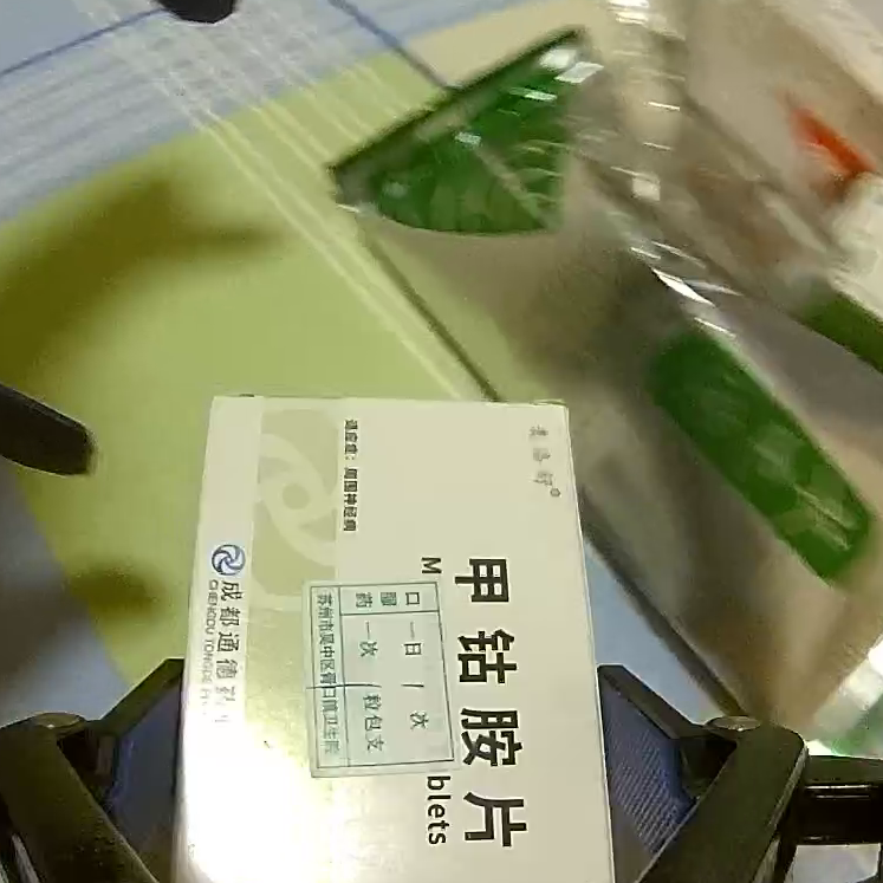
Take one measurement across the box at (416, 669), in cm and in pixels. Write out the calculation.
Actual size ≈ 6.2 cm
Edge pixels: (187, 661), (595, 677)
Apparent size = √((595 − 187)² + (677 − 661)²) = 408 px
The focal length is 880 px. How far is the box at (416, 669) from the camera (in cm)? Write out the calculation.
Distance from the camera = focal length × actual size ÷ apparent size = 880 × 6.2 ÷ 408 = 13.4 cm
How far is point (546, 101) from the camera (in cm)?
19.2
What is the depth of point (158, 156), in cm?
22.9
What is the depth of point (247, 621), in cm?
13.2
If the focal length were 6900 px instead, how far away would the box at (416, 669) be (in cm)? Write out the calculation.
Distance from the camera = focal length × actual size ÷ apparent size = 6900 × 6.2 ÷ 408 = 104.9 cm
